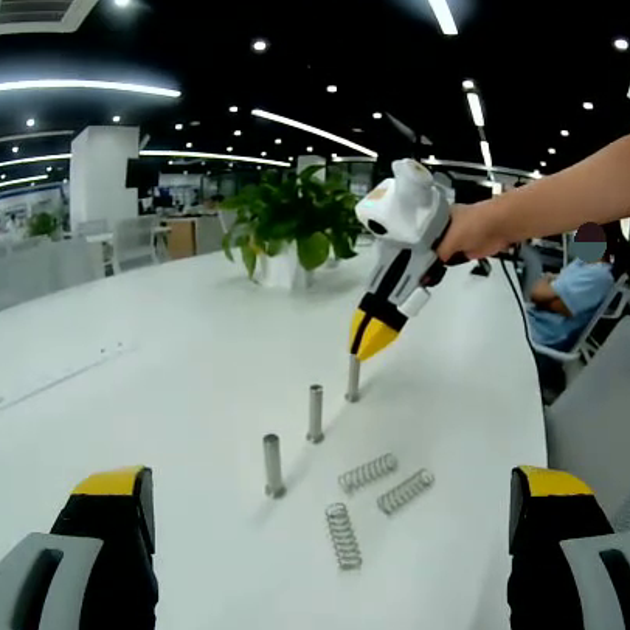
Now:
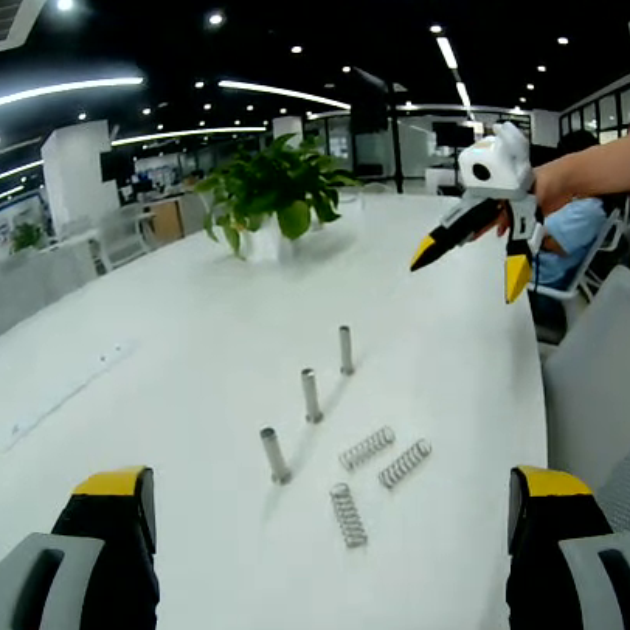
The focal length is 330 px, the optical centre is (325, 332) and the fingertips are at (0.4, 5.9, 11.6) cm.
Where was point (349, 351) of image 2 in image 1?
[357, 379]
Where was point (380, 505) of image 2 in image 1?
[378, 529]
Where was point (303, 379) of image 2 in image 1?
[310, 394]
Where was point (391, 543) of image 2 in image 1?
[386, 567]
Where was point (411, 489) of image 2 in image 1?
[410, 516]
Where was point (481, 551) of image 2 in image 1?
[474, 569]
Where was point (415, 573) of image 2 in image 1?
[409, 599]
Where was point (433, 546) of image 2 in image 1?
[430, 574]
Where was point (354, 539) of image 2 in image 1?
[349, 560]
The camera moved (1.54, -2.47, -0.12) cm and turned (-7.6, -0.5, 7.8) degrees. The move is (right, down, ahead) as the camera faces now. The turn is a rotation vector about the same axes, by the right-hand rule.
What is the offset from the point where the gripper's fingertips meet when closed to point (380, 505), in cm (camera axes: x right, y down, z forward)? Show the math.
Match in image 1: (378, 529)
Lens distortion: too large to triangulate
Depth by eye ≈ 22.7 cm
Right of the camera ≈ 4.3 cm
Down from the camera ≈ 13.4 cm
From the fingertips = (right, down, depth) - fingertips = (4.3, 13.4, 22.7) - (0.4, 5.9, 11.6) = (3.9, 7.5, 11.1) cm
Between the fingers? no
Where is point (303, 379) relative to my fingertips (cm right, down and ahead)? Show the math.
Match in image 1: (310, 394)
Lens distortion: small
With the camera's turn undone = (310, 394) rotated by (7.6, 0.5, -7.8) degrees = (319, 351)
Parallax in y = 351 - 379 = -28 px
Pixels from centre = 351 - 332 = 19 px
Depth = (focal length × move down - pixels from centre × move ahead) / parallax = (330 × (-2.47) - 19 × (-0.12)) / (-28) = (-815.1 - (-2.28)) / (-28) = -812.82 / (-28) = 29.0 cm
Right of the camera = (x - centre x) × depth / focal length = (303 - 325) × 29.0 / 330 = -1.9 cm
Down from the camera = (y - centre y) × depth / focal length = (379 - 332) × 29.0 / 330 = 4.1 cm
From the fingertips = (right, down, depth) - fingertips = (-1.9, 4.1, 29.0) - (0.4, 5.9, 11.6) = (-2.3, -1.8, 17.4) cm
Between the fingers? no
